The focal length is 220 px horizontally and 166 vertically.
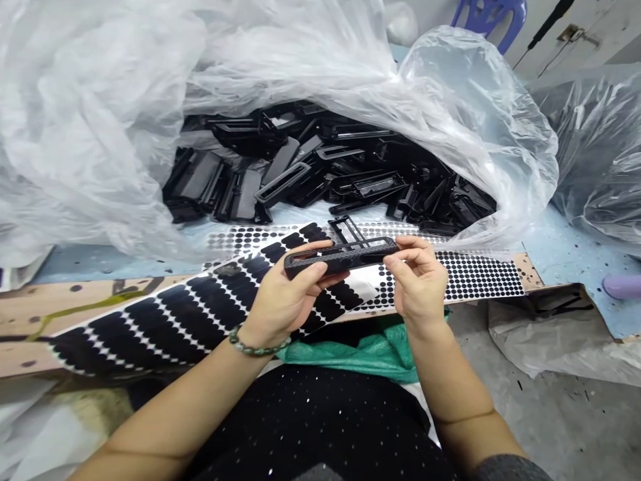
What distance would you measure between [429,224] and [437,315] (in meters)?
0.309

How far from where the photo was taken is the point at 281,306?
0.231m

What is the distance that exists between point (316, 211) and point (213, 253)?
200 millimetres

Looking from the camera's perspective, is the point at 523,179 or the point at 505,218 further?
the point at 523,179

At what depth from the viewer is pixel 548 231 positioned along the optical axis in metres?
0.453

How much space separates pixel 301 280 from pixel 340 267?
0.042 m

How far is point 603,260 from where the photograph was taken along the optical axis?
1.367ft

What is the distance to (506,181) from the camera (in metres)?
0.395

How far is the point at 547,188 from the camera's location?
38.3 centimetres

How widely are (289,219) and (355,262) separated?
261 mm

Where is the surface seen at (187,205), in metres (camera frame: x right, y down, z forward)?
(-0.216, -0.079, 0.459)

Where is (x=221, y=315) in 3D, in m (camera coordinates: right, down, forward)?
(-0.142, 0.150, 0.389)

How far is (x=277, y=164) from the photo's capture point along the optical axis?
1.445 feet

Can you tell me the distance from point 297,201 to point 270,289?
282mm

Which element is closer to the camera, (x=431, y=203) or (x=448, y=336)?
(x=448, y=336)

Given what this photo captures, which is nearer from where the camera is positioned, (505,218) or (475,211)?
(505,218)

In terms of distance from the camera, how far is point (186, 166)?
0.479m

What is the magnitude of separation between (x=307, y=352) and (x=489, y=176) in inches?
23.35

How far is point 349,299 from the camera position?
378 mm

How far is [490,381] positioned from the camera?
90.9cm

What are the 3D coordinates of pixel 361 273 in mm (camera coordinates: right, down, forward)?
(72, 78, 387)
